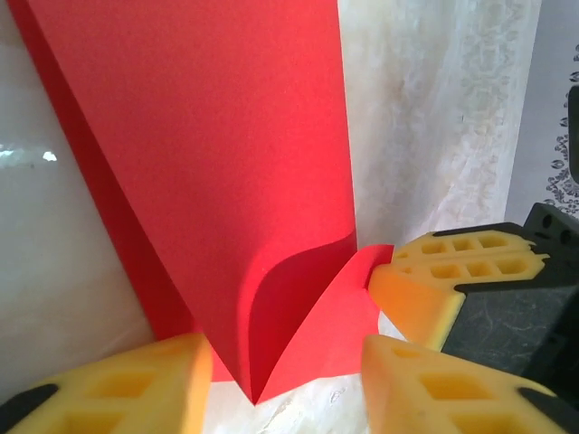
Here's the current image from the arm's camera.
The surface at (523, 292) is 68 millimeters above the work surface.
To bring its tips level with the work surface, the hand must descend 23 millimeters.
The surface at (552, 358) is 78 millimeters above the work surface.
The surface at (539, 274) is 70 millimeters above the work surface.
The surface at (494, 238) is 54 millimeters above the work surface.
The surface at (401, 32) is 0 millimeters above the work surface.
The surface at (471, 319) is 57 millimeters above the work surface.
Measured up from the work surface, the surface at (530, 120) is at 0 millimeters.
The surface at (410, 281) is 39 millimeters above the work surface.
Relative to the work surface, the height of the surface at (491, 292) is 61 millimeters.
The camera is 74 millimeters above the work surface.
